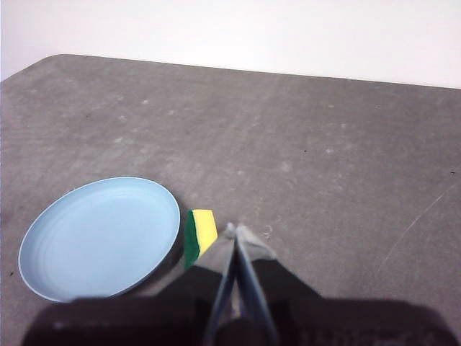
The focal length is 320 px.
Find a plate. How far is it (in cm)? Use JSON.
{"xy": [103, 237], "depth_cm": 43.9}
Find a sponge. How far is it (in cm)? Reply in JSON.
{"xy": [200, 234], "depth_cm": 36.0}
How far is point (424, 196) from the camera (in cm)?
46.5
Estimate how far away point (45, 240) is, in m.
0.44
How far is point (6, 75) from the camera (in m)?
1.04
